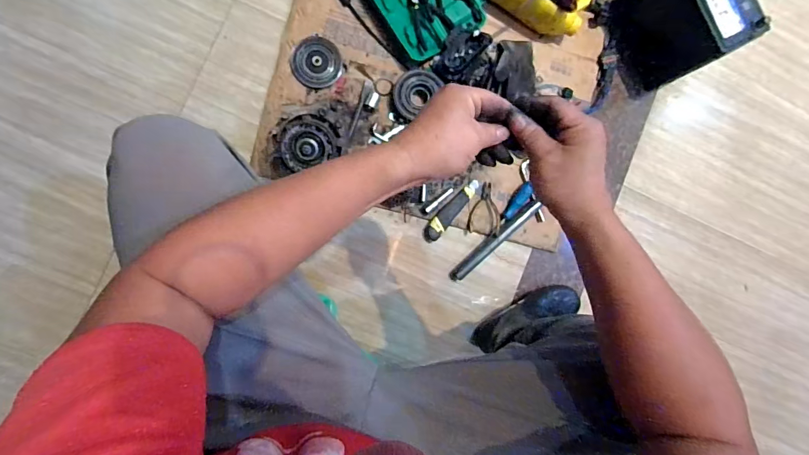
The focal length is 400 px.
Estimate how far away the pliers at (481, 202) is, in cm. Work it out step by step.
Edge pixels: (490, 182), (481, 234)
Actual span across the view ≈ 11.3 cm
Span in pixels = √((490 - 481)² + (234 - 182)²) = 53 px
Distance = focal length × actual span / span in pixels = 400 × 11.3 / 53 = 85.3 cm
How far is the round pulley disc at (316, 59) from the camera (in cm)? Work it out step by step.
Edge pixels: (315, 35), (315, 90)
Actual span across the view ≈ 11.5 cm
Span in pixels = 90 - 35 = 55 px
Distance = focal length × actual span / span in pixels = 400 × 11.5 / 55 = 83.6 cm
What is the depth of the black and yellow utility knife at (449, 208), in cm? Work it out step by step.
Edge pixels: (475, 179), (425, 240)
Actual span across the view ≈ 17.0 cm
Span in pixels = √((475 - 425)² + (240 - 179)²) = 79 px
Distance = focal length × actual span / span in pixels = 400 × 17.0 / 79 = 86.1 cm
